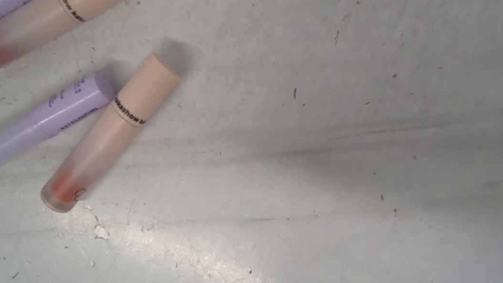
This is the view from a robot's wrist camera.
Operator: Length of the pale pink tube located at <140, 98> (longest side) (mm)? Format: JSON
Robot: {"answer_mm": 94}
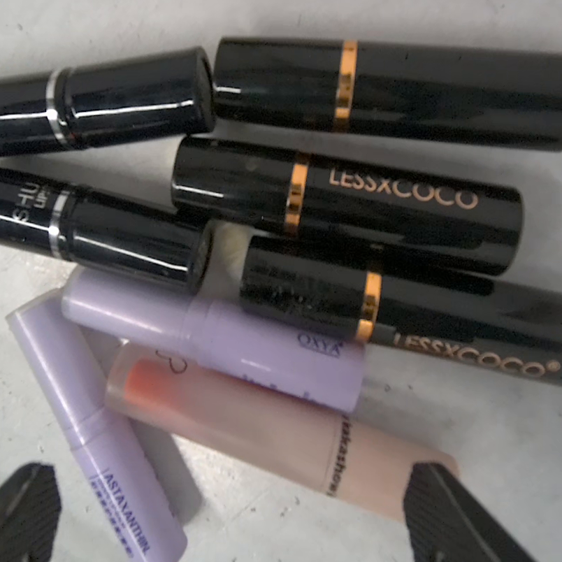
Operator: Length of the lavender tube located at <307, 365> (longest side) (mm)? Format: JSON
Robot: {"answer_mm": 84}
